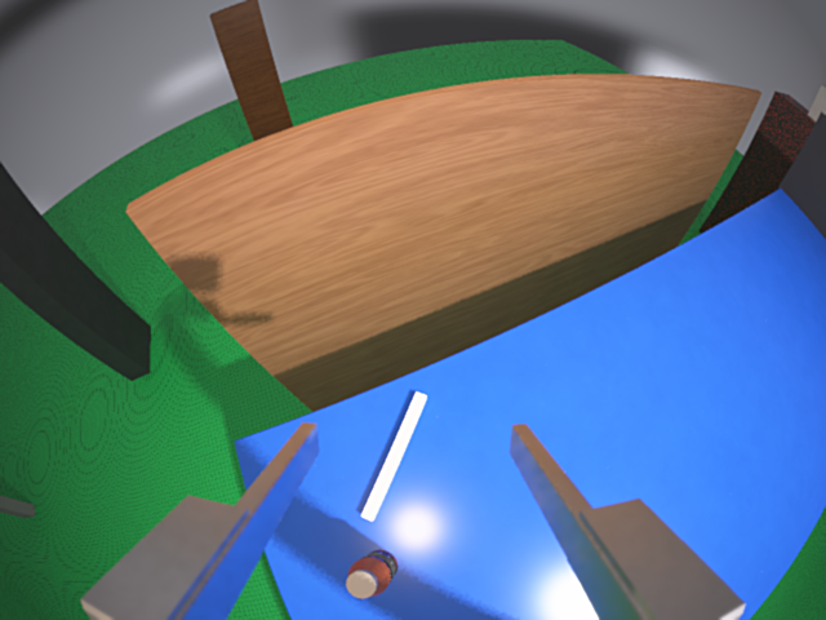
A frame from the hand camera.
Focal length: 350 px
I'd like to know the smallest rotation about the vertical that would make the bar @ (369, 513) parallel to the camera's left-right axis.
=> 68 degrees
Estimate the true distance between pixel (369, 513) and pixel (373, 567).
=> 109 millimetres
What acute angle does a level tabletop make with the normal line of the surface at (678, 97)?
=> 0 degrees
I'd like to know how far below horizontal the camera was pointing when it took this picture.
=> 58 degrees
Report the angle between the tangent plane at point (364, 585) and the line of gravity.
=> 90 degrees
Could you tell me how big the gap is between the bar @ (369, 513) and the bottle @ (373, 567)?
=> 42 millimetres
